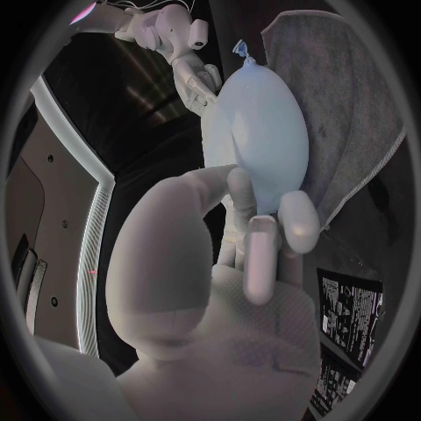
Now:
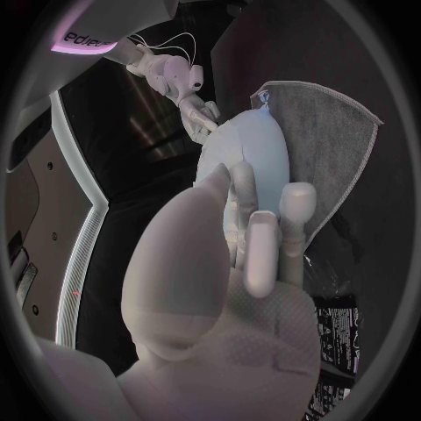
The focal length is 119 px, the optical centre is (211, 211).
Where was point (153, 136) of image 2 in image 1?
[151, 99]
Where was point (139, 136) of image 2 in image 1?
[137, 102]
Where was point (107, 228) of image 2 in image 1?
[115, 202]
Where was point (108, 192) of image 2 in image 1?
[113, 167]
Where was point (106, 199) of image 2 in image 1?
[112, 174]
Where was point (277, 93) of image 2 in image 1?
[296, 24]
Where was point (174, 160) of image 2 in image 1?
[177, 122]
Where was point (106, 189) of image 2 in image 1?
[110, 165]
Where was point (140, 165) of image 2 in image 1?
[142, 132]
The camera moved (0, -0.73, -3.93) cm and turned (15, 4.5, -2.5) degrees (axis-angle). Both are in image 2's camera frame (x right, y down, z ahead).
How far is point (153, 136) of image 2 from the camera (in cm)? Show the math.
Match in image 1: (151, 99)
Lens distortion: too large to triangulate
Estimated depth ≈ 97.6 cm
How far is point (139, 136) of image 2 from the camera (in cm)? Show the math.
Match in image 1: (137, 102)
Lens distortion: too large to triangulate
Estimated depth ≈ 93.7 cm
